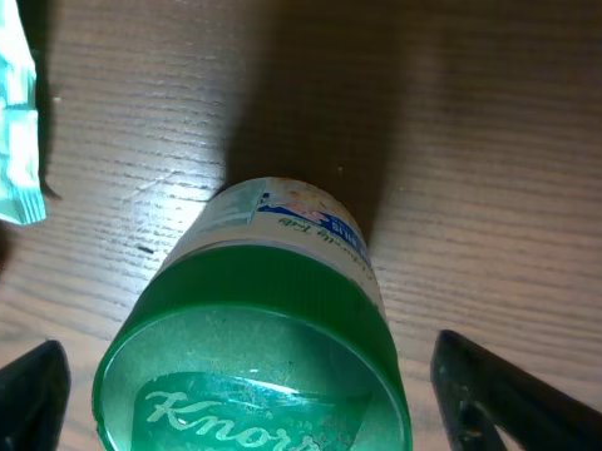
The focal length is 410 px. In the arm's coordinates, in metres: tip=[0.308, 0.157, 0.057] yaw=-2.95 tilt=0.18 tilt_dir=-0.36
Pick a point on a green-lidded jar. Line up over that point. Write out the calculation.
Green-lidded jar: pixel (250, 363)
Going straight down, the gripper lands at: (241, 372)
Error right in the image ≈ 0.004 m
Error up in the image ≈ 0.015 m
Image right, in the arm's axes = (cos(yaw), sin(yaw)) = (cos(-2.95), sin(-2.95)) = (-0.982, -0.190)
Image up, in the arm's axes = (-sin(yaw), cos(yaw)) = (0.190, -0.982)
Move = error right × image right + error up × image up = 0.004 × (-0.982, -0.190) + 0.015 × (0.190, -0.982) = (-0.001, -0.015) m
Goal = tip + move = (0.308, 0.157) + (-0.001, -0.015) = (0.307, 0.142) m
Length of the move = √((-0.001)² + (-0.015)²) = 0.015 m
Lined up before moving (within 0.02 m)? 0.015 < 0.02, so yes
